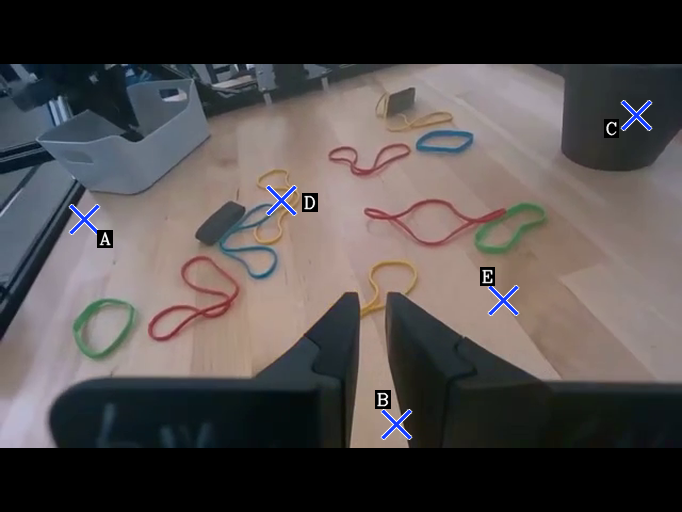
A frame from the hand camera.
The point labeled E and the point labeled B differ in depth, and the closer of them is the point labeled B.
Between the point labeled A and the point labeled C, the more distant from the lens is the point labeled A.
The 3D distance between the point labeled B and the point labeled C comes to 0.313 meters.
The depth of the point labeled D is 0.392 meters.
